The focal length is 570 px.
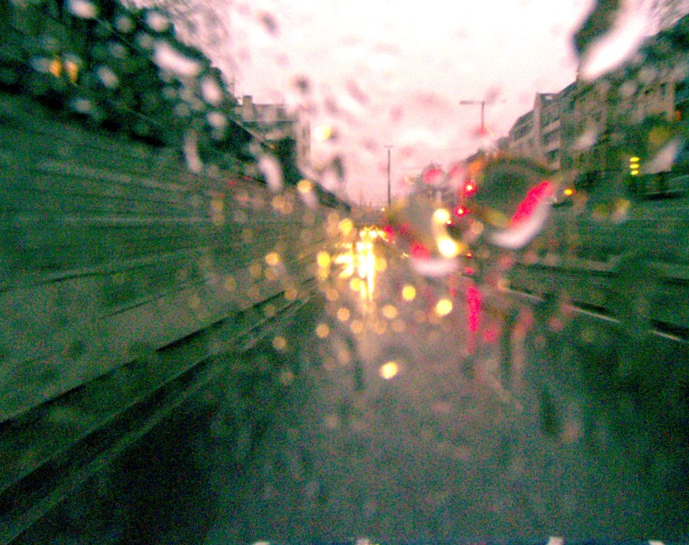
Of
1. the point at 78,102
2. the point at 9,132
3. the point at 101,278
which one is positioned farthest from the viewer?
the point at 101,278

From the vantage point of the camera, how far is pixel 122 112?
23.7 feet

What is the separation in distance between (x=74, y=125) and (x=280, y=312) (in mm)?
9299

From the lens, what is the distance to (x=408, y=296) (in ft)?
60.9

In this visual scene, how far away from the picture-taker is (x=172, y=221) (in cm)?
852

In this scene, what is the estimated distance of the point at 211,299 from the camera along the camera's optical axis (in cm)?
1026

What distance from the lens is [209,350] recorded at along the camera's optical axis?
9003mm

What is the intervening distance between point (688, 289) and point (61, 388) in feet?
84.9

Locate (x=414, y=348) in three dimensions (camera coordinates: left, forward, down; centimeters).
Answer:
(-110, 913, 120)

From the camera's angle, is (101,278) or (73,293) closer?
(73,293)

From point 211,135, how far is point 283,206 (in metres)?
7.37

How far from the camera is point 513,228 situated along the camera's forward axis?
55927 millimetres

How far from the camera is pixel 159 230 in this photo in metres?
7.93

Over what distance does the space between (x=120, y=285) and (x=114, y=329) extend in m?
0.51

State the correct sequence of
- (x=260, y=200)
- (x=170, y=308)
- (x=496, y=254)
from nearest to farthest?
(x=170, y=308)
(x=260, y=200)
(x=496, y=254)

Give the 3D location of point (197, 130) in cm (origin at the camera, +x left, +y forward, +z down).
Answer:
(270, 1043, -258)

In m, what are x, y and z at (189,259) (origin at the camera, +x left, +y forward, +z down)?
(2.51, 9.25, -0.22)

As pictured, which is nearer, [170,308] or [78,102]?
[78,102]

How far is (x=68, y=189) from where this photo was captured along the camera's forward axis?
5.58 metres

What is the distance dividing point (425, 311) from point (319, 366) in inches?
254

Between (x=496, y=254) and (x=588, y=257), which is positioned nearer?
(x=588, y=257)

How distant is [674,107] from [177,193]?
56908mm

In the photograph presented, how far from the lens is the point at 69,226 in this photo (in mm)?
5605
